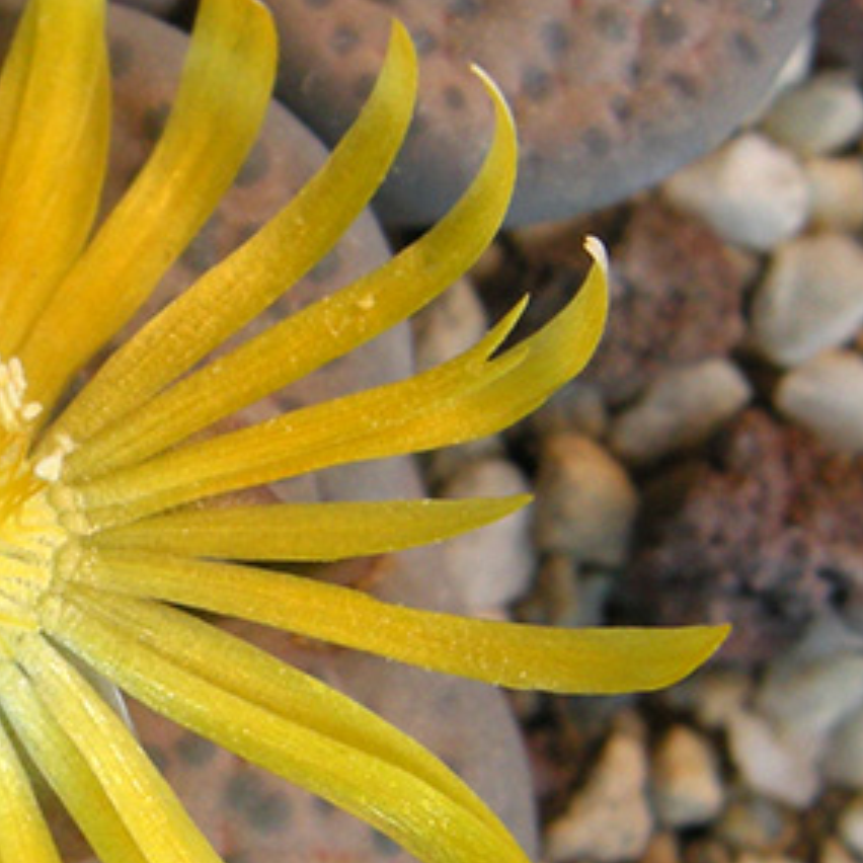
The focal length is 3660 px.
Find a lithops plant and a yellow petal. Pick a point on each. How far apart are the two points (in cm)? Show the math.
Lithops plant: pixel (235, 809), depth ≈ 8.2 cm
Yellow petal: pixel (420, 627), depth ≈ 7.7 cm
Gap in the image plane ≈ 0.6 cm
Depth gap = 8.2 − 7.7 = 0.5 cm
Distance = √(gap in the image plane² + depth gap²) = √(0.6² + 0.5²) = 0.8 cm
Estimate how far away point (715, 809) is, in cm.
9.7
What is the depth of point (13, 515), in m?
0.077
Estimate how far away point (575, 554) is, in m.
0.097
